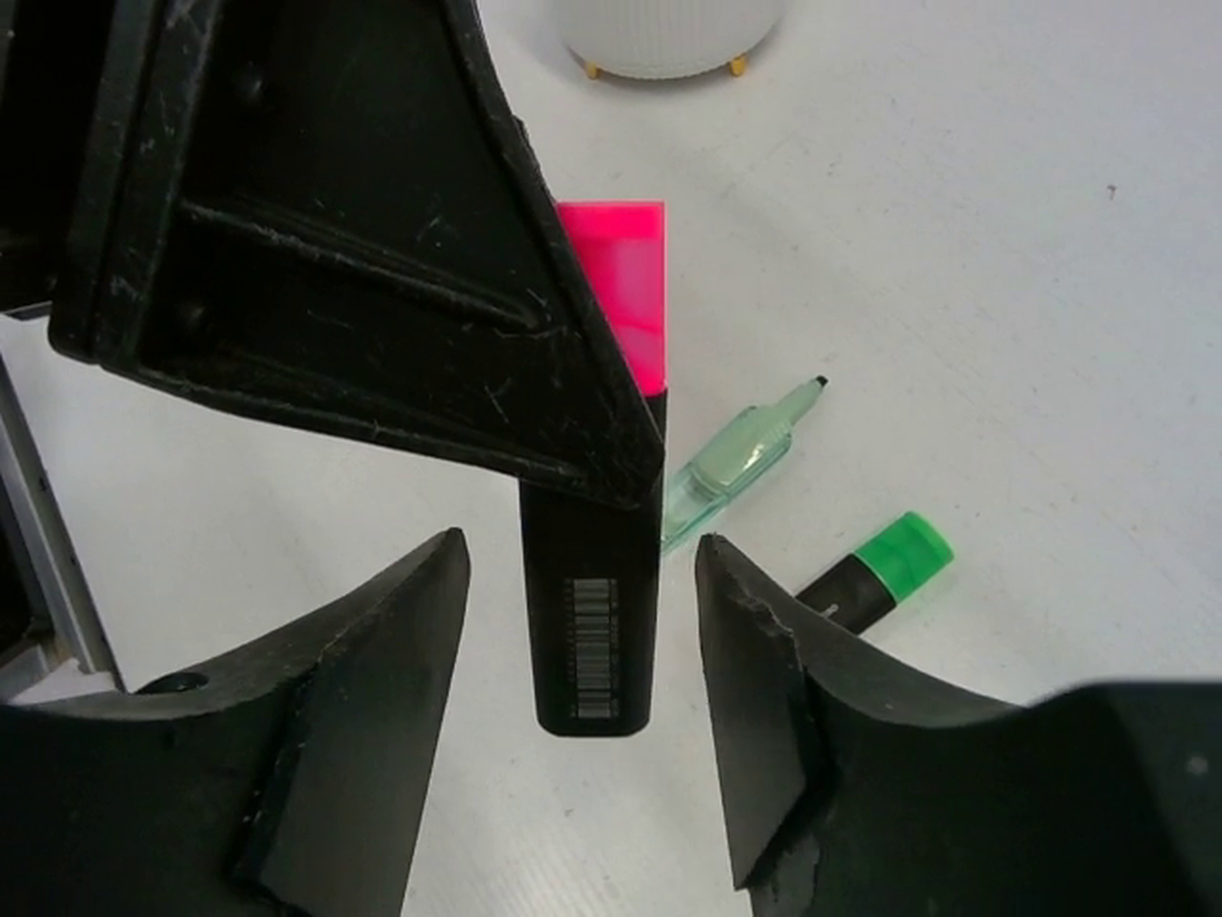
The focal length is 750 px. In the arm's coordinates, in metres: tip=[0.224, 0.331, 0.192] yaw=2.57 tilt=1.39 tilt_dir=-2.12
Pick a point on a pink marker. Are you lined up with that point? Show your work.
Pink marker: at (592, 554)
Going straight down, the gripper lands at: (580, 553)
Offset right in the picture ≈ 0.005 m
Offset up in the picture ≈ -0.005 m
Picture right, in the arm's axes = (cos(yaw), sin(yaw)) = (cos(2.57), sin(2.57)) = (-0.841, 0.541)
Picture up, in the arm's axes = (-sin(yaw), cos(yaw)) = (-0.541, -0.841)
Move = offset right × picture right + offset up × picture up = 0.005 × (-0.841, 0.541) + (-0.005) × (-0.541, -0.841) = (-0.001, 0.007) m
New position = tip + move = (0.224, 0.331) + (-0.001, 0.007) = (0.223, 0.338) m
Distance to move = √((-0.001)² + 0.007²) = 0.007 m
Lined up (within 0.02 m)? 0.007 < 0.02, so yes
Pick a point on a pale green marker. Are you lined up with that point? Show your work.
Pale green marker: at (757, 438)
Going straight down, the gripper lands at: (580, 553)
Offset right in the picture ≈ 0.052 m
Offset up in the picture ≈ 0.114 m
Picture right, in the arm's axes = (cos(yaw), sin(yaw)) = (cos(2.57), sin(2.57)) = (-0.841, 0.541)
Picture up, in the arm's axes = (-sin(yaw), cos(yaw)) = (-0.541, -0.841)
Move = offset right × picture right + offset up × picture up = 0.052 × (-0.841, 0.541) + 0.114 × (-0.541, -0.841) = (-0.105, -0.068) m
New position = tip + move = (0.224, 0.331) + (-0.105, -0.068) = (0.119, 0.263) m
Distance to move = √((-0.105)² + (-0.068)²) = 0.125 m
Lined up (within 0.02 m)? 0.125 ≥ 0.02, so no
